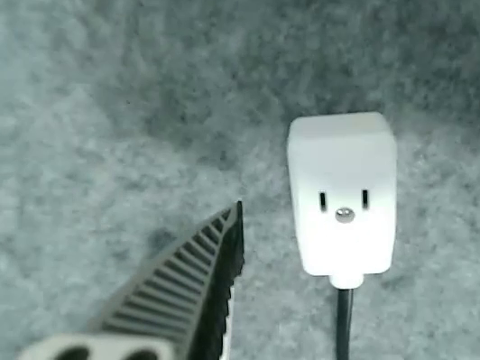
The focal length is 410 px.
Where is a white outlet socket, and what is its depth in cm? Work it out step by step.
Pixel: (342, 192)
Edge pixels: (292, 205), (395, 197)
Apparent span = √((395 - 292)² + (205 - 197)²) = 103 px
Physical span ≈ 3.0 cm
Depth = focal length · physical span / apparent span = 410 · 3.0 / 103 = 11.9 cm
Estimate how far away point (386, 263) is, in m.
0.131
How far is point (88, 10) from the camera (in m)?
0.127
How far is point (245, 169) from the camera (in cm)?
14.2
